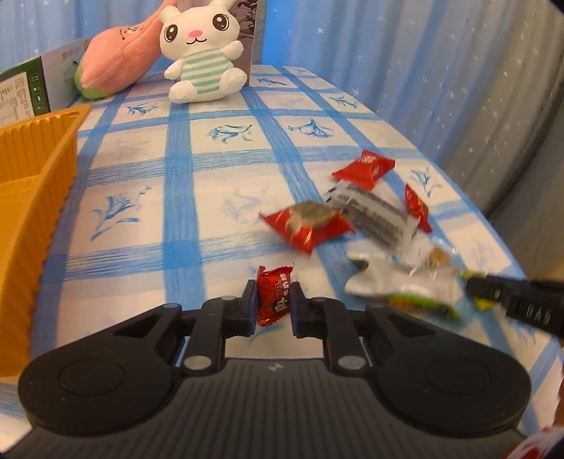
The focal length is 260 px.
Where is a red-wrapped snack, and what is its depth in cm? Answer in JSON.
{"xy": [273, 282], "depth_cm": 14.5}
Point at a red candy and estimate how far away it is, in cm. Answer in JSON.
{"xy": [416, 206], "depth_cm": 23.6}
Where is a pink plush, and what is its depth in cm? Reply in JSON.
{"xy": [118, 56], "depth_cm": 31.7}
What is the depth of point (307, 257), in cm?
19.9
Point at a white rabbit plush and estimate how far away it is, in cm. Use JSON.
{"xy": [198, 39], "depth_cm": 29.4}
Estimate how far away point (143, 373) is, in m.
0.05
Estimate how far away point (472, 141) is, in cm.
80.0
